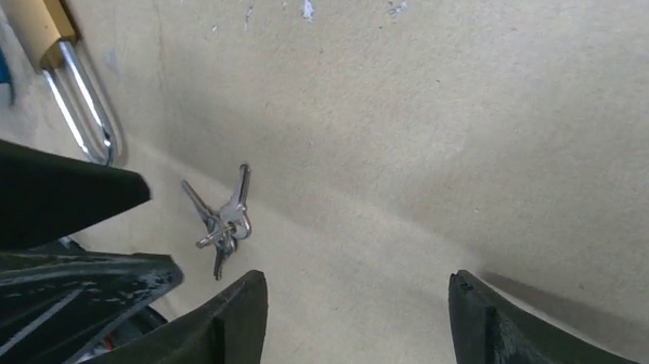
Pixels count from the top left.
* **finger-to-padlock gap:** 25 cm.
